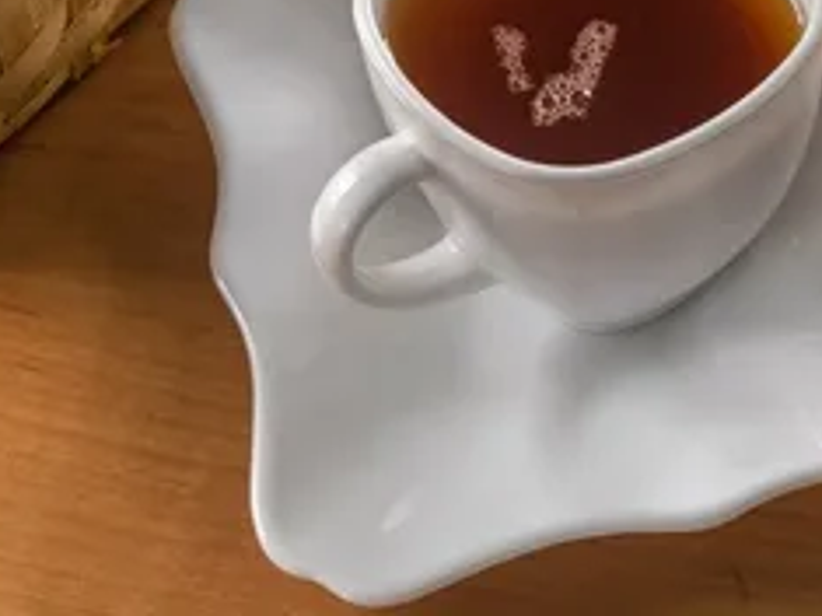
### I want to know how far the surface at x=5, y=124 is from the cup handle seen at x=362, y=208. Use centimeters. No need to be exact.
about 12 centimeters

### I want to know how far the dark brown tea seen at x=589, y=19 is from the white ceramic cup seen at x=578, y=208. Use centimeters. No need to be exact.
about 5 centimeters

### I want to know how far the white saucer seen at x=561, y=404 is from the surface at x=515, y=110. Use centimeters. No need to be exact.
about 6 centimeters

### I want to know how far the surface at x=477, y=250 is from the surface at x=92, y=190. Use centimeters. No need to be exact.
about 11 centimeters

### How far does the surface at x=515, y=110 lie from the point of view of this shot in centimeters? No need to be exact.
about 63 centimeters

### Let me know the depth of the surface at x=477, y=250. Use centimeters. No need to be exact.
about 64 centimeters

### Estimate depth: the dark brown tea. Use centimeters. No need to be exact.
about 65 centimeters

